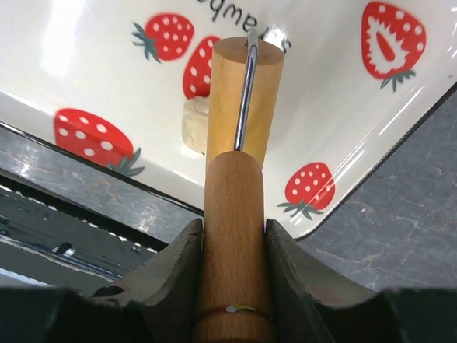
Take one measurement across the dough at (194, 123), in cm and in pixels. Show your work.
Physical size ≈ 4.3 cm
Edge pixels: (193, 149), (197, 97)
Apparent size = √((197 − 193)² + (149 − 97)²) = 52 px
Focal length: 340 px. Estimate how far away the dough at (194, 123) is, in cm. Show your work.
Depth = focal length × physical size / apparent size = 340 × 4.3 / 52 = 28.1 cm
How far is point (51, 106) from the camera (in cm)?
26.7
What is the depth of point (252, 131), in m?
0.194
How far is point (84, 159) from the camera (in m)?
0.294
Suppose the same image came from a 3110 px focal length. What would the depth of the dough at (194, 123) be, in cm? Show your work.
Depth = focal length × physical size / apparent size = 3110 × 4.3 / 52 = 257.2 cm
